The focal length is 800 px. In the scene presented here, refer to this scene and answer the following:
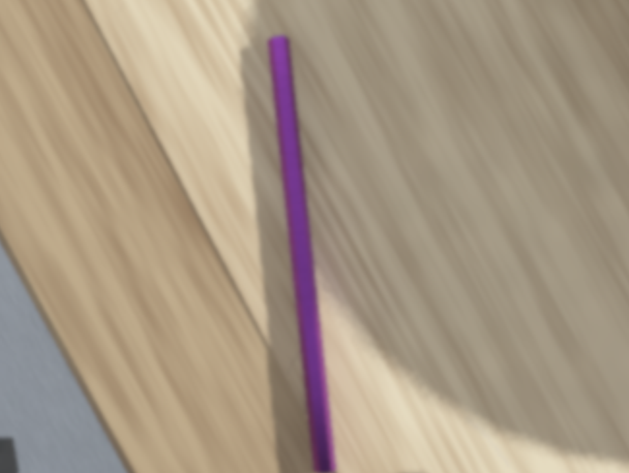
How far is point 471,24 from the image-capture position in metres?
0.158

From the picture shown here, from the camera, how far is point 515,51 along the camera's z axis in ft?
0.519

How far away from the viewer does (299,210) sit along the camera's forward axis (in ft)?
0.494

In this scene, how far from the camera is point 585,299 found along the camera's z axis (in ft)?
0.516

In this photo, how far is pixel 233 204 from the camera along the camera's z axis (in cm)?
15.4

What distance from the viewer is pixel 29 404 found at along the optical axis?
822mm

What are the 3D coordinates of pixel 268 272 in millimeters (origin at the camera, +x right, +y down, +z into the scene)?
(-9, 7, 154)

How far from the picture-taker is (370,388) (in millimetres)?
154

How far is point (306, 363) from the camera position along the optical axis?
0.150 metres

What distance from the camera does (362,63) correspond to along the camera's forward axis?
0.513 feet
